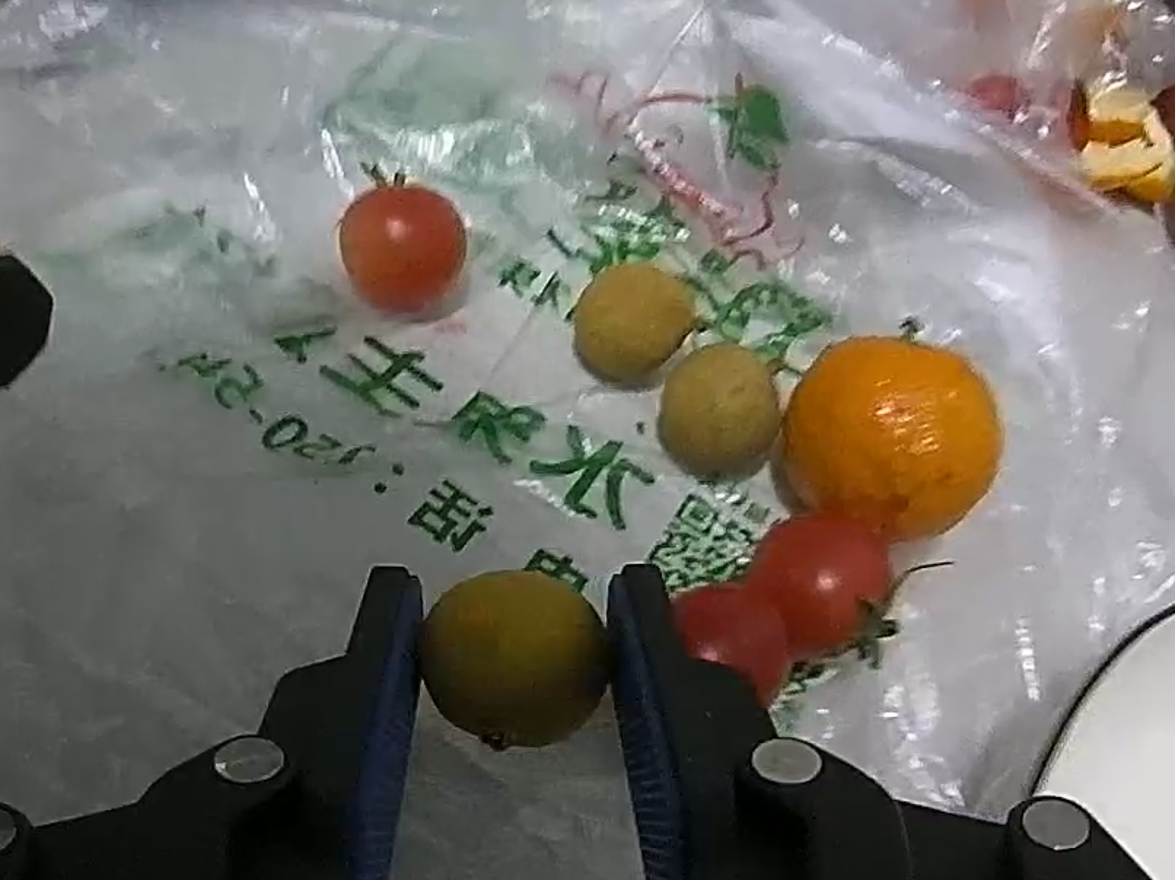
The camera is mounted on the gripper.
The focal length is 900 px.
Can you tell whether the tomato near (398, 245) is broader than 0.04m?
no
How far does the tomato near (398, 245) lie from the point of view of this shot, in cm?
about 18.8cm
